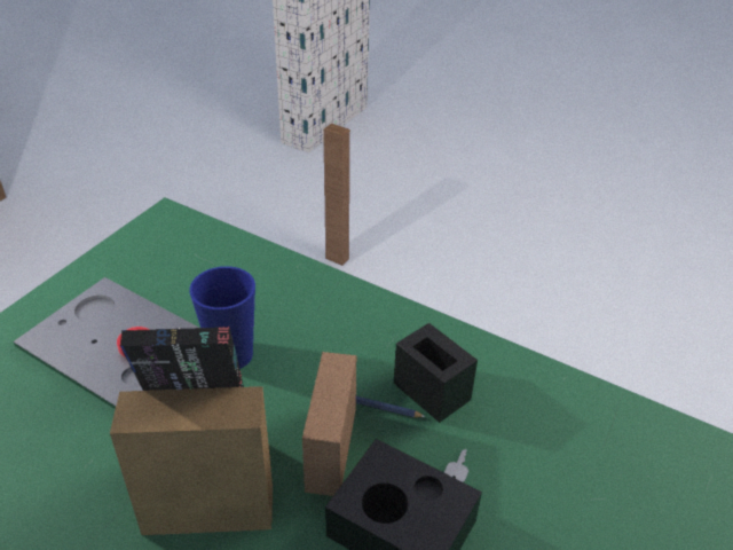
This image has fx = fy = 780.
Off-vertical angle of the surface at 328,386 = 90 degrees
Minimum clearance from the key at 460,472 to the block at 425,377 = 1.7 in
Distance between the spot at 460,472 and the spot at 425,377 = 4.2 in
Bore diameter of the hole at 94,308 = 1.9 in
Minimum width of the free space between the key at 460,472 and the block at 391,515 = 1.1 in
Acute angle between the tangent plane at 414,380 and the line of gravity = 0 degrees
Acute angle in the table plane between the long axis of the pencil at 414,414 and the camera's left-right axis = 17 degrees
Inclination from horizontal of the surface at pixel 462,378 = 89 degrees
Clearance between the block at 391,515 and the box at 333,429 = 0.5 in
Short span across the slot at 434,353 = 0.9 in
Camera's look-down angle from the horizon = 41 degrees
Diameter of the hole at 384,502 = 1.7 in
